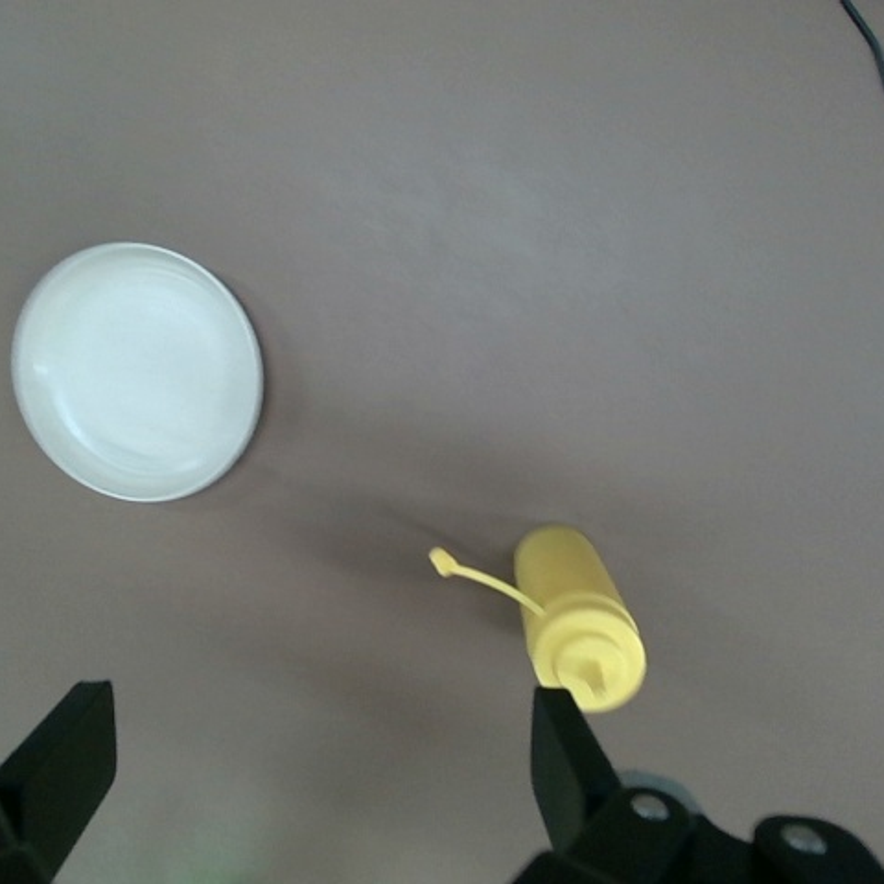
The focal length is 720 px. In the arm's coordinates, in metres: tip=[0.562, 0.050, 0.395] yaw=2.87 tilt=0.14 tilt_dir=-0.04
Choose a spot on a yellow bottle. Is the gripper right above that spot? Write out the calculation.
Yellow bottle: at (586, 652)
Where the gripper would land: (426, 446)
Offset right in the image ≈ 0.097 m
Offset up in the image ≈ -0.089 m
Image right, in the arm's axes = (cos(yaw), sin(yaw)) = (cos(2.87), sin(2.87)) = (-0.963, 0.268)
Image up, in the arm's axes = (-sin(yaw), cos(yaw)) = (-0.268, -0.963)
Move = offset right * image right + offset up * image up = 0.097 * (-0.963, 0.268) + (-0.089) * (-0.268, -0.963) = (-0.070, 0.112) m
Goal = tip + move = (0.562, 0.050) + (-0.070, 0.112) = (0.492, 0.162) m
Length of the move = sqrt((-0.070)^2 + 0.112^2) = 0.132 m
Lined up (within 0.02 m)? 0.132 >= 0.02, so no
